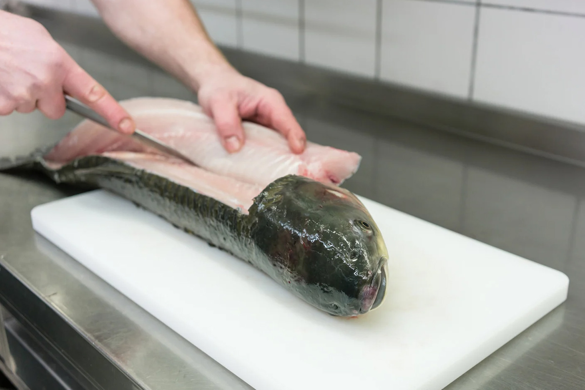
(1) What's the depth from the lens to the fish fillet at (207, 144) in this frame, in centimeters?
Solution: approximately 120.3 cm
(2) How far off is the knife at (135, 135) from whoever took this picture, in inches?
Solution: approximately 46.7 in
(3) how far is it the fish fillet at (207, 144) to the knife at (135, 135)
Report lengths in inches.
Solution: approximately 3.5 in
